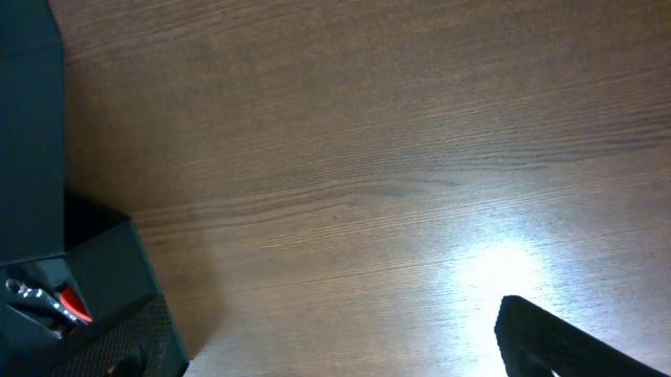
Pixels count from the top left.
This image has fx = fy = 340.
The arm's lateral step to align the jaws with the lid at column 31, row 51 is 260 millimeters left.
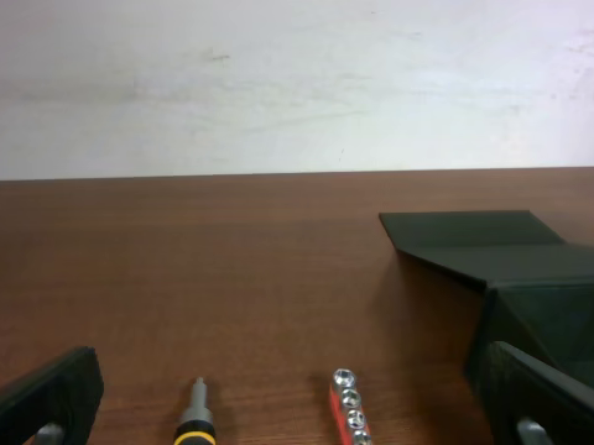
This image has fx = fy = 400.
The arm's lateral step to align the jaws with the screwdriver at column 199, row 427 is 55 millimeters left.
